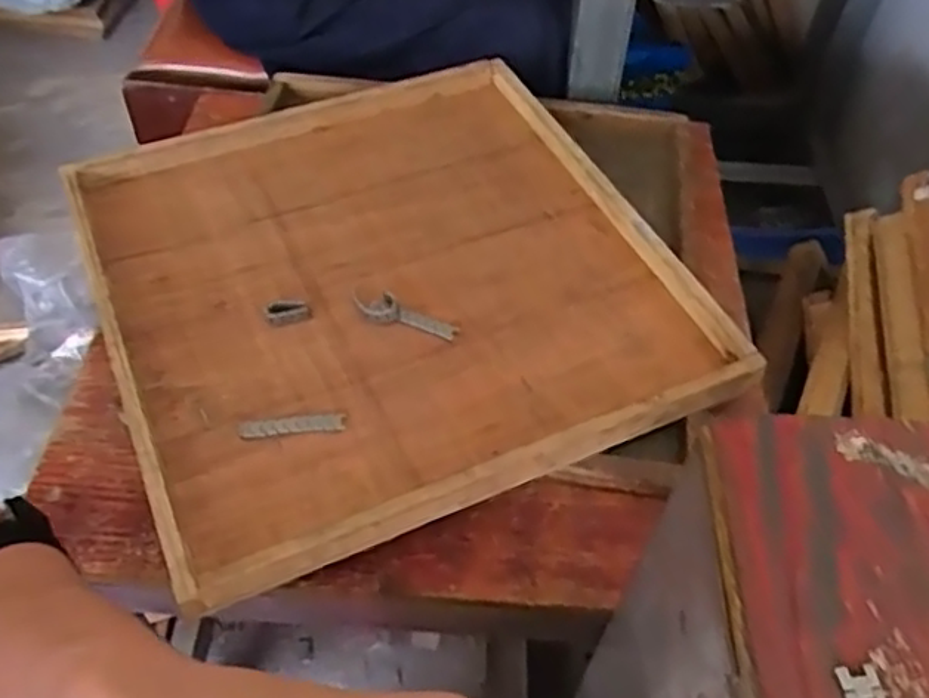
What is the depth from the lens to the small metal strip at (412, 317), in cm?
59.4
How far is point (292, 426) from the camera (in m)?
0.533
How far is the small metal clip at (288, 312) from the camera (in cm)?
60.1
